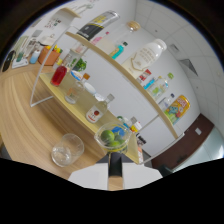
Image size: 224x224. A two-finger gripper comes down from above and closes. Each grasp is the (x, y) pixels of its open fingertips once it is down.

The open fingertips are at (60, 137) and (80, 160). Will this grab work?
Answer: Yes

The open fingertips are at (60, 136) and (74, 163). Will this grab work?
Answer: Yes

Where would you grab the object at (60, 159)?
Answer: [[57, 137], [81, 161]]

